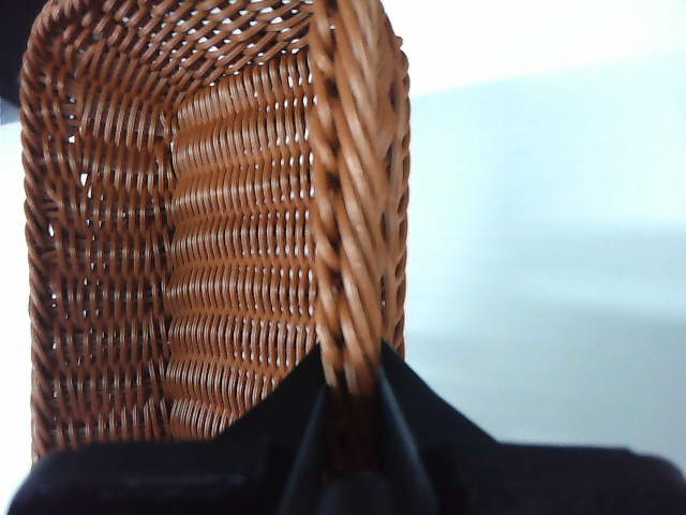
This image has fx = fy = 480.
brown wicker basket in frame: yes
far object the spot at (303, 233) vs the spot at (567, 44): the spot at (567, 44)
